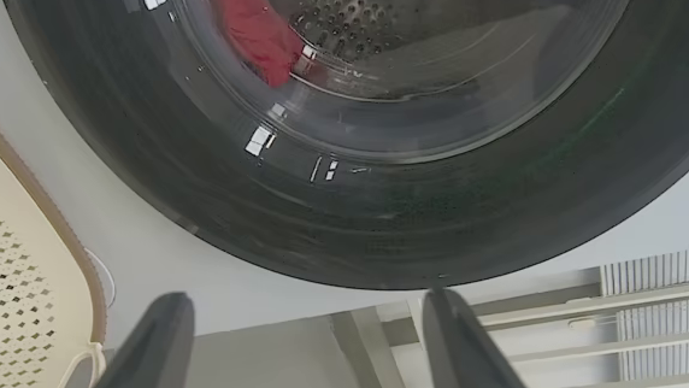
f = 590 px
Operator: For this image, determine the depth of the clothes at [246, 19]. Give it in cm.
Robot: around 47.4 centimetres
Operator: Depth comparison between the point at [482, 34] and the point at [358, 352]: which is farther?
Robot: the point at [358, 352]
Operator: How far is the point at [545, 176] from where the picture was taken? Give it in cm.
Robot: around 42.3 centimetres
